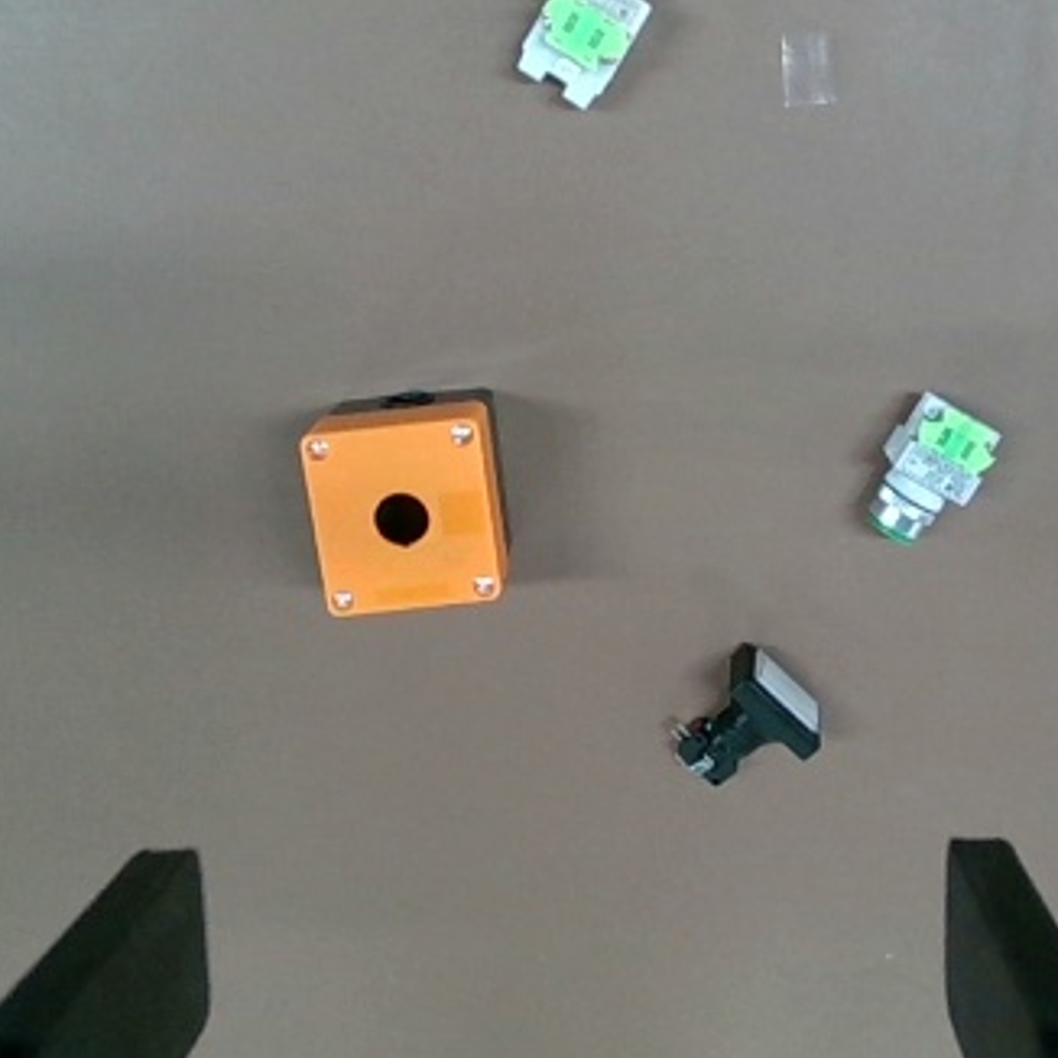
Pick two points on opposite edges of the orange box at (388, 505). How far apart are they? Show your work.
True span ~ 7.6 cm
Edges: (312, 515), (502, 491)
Span in the image = sqrt((502 - 312)**2 + (515 - 491)**2) = 192 px
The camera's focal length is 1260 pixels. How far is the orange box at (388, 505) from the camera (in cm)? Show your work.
Distance from the camera = focal length * true span / span in the image = 1260 * 7.6 / 192 = 49.9 cm
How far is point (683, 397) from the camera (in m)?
0.564
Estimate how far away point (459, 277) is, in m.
0.548
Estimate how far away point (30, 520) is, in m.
0.563
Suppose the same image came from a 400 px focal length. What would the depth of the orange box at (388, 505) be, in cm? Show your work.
Distance from the camera = focal length * true span / span in the image = 400 * 7.6 / 192 = 15.8 cm
